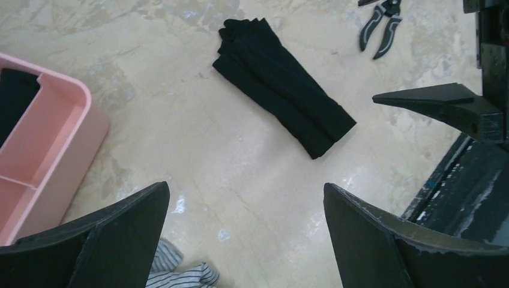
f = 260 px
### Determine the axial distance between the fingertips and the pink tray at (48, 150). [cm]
13.4

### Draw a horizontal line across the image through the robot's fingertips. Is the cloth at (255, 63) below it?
no

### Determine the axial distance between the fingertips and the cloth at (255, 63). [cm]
26.0

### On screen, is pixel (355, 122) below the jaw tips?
no

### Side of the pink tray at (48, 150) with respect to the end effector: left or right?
left

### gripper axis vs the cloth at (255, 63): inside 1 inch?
no

